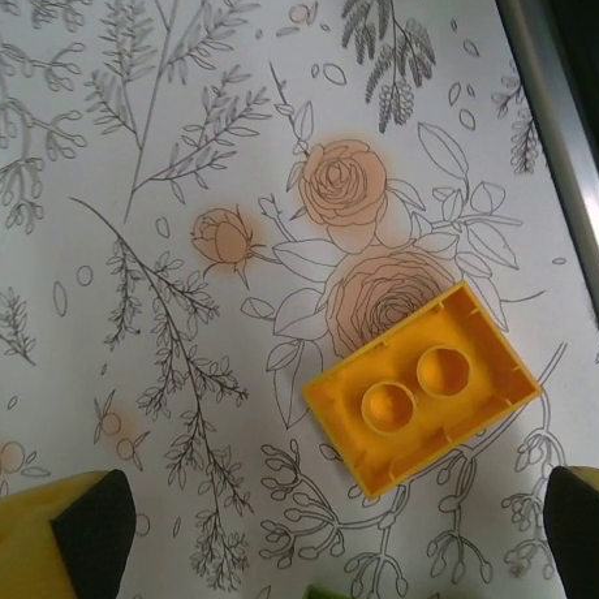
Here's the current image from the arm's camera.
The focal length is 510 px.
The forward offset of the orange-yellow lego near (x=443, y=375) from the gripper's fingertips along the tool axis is 34 mm.
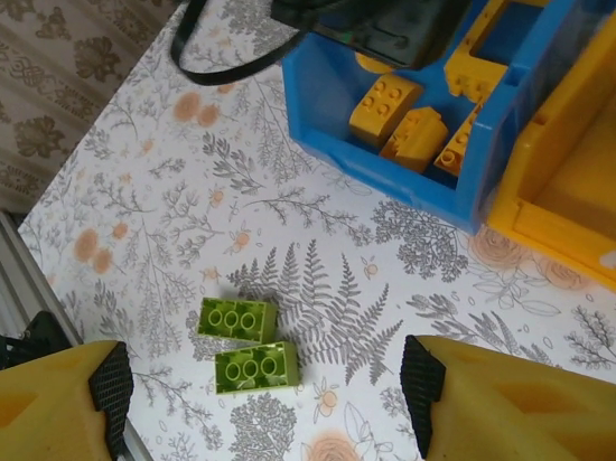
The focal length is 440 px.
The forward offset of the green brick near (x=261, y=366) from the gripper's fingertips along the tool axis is 173 mm.
